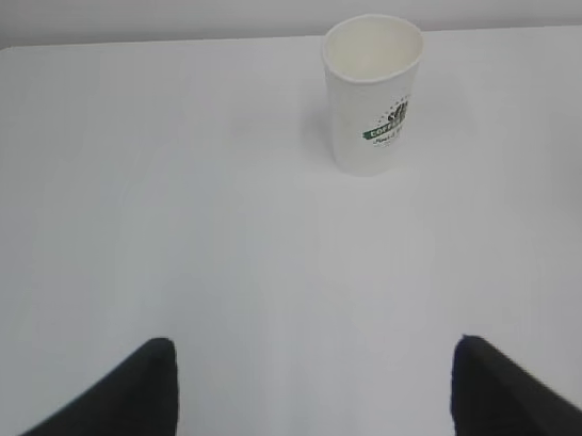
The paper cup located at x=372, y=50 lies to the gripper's right.
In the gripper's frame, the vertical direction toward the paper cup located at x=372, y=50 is up.
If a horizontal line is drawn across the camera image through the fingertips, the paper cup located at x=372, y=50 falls above it.
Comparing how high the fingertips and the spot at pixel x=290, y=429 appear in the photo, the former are higher.
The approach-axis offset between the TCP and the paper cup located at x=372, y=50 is 39 centimetres.
